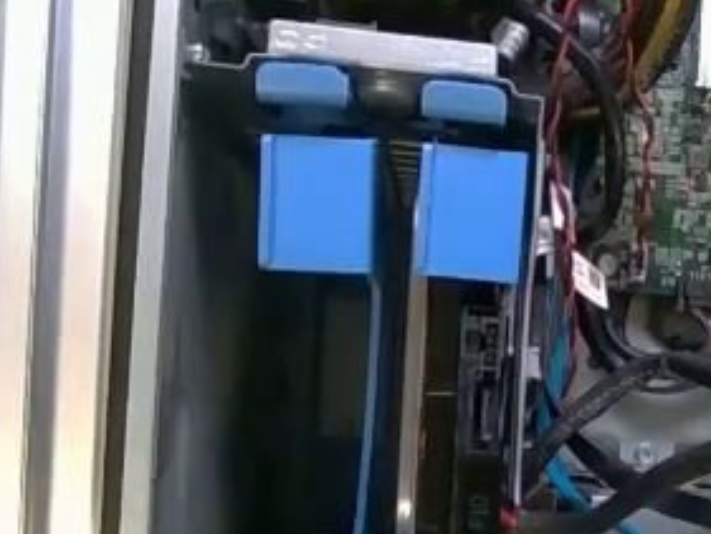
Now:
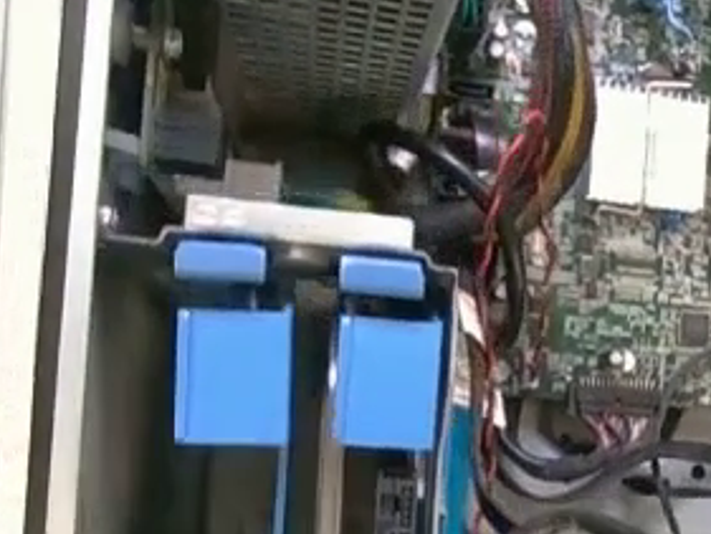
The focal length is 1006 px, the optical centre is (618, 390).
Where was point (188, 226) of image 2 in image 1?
[271, 51]
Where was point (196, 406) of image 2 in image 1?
[279, 231]
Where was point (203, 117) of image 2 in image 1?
out of view
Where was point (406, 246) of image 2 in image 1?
[489, 73]
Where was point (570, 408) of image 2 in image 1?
[679, 304]
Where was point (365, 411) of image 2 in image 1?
[448, 241]
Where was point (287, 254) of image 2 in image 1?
[372, 86]
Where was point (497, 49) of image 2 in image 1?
out of view
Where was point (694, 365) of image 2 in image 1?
out of view
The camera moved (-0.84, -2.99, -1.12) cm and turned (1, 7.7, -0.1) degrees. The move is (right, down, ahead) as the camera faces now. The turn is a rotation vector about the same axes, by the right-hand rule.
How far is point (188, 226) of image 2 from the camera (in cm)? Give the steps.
Match in image 1: (271, 51)
Lens distortion: small
With the camera's turn undone = (271, 51) rotated by (-1, -7.7, 0.1) degrees = (115, 51)
Disparity in y = 51 - 226 = -175 px
Pixels from centre = 51 - 390 = -339 px
Depth = (focal length * move down - pixels from centre * move ahead) / disparity = (1006 * (-2.99) - (-339) * (-1.12)) / (-175) = (-3007.94 - 379.68) / (-175) = -3387.62 / (-175) = 19.4 cm
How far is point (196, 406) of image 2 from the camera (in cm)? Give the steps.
Match in image 1: (279, 231)
Lens distortion: small
With the camera's turn undone = (279, 231) rotated by (-1, -7.7, 0.1) degrees = (122, 240)
Disparity in y = 240 - 406 = -166 px
Pixels from centre = 240 - 390 = -150 px
Depth = (focal length * move down - pixels from centre * move ahead) / disparity = (1006 * (-2.99) - (-150) * (-1.12)) / (-166) = (-3007.94 - 168) / (-166) = -3175.94 / (-166) = 19.1 cm
